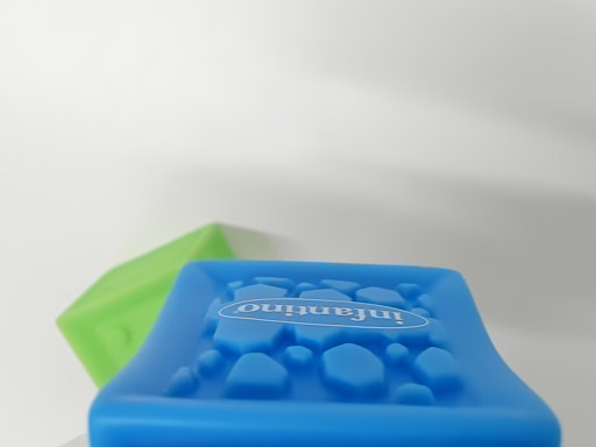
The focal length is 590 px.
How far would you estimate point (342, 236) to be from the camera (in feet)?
0.853

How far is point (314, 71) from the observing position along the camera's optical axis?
0.801ft

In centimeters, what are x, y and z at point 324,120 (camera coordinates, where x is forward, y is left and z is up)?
(24.9, -1.1, 4.3)

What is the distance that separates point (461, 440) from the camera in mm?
71

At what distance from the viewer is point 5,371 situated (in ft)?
0.931

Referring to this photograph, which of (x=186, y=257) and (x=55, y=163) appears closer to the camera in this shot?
(x=186, y=257)

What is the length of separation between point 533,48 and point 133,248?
189 mm

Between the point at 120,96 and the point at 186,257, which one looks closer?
the point at 186,257

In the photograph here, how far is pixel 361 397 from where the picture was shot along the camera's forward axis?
76mm

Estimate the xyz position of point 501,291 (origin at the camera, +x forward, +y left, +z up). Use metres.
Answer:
(0.262, -0.092, -0.031)

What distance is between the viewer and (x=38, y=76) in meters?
0.251

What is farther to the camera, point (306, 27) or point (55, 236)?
point (55, 236)

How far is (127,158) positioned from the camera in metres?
0.257

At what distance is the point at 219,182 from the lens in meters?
0.257

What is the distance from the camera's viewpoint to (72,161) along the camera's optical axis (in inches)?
10.17

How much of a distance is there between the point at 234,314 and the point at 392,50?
0.583ft

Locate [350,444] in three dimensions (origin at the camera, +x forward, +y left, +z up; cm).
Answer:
(7.0, -0.6, -2.7)

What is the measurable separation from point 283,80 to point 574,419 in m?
0.208

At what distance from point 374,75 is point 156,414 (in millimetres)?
197

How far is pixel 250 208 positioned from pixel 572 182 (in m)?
0.139

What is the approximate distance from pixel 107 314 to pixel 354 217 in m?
0.108
